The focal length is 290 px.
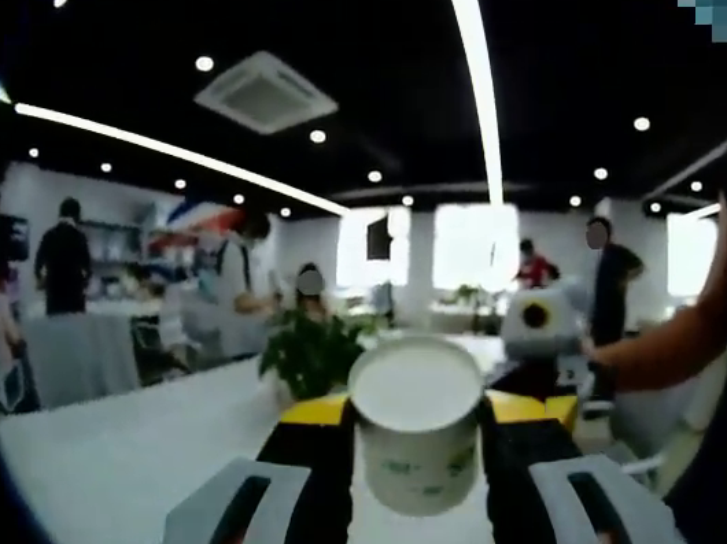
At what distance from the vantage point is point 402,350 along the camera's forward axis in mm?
117

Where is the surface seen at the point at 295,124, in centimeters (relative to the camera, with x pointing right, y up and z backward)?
(-64.7, 130.6, -233.3)

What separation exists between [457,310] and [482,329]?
36.2 cm

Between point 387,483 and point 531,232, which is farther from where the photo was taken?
point 531,232

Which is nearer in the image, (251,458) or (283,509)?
(283,509)

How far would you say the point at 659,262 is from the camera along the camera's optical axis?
2.91m

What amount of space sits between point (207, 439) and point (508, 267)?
5.10 m

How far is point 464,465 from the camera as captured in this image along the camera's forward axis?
94mm

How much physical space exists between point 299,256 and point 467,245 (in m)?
3.44

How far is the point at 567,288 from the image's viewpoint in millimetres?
216

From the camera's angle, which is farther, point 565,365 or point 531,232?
point 531,232

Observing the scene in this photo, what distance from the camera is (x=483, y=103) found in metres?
1.87

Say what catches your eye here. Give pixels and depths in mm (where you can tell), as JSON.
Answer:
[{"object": "white table", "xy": [118, 456]}, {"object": "potted plant", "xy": [307, 351], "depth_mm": 703}, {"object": "white paper cup", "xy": [419, 430], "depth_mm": 83}]

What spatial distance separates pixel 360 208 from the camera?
599.7cm

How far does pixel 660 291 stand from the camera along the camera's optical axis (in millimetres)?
2857

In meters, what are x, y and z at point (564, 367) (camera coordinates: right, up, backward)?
(0.172, -0.085, -0.201)

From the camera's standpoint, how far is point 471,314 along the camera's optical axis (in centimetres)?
303.0

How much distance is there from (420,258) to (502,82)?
3.79 m
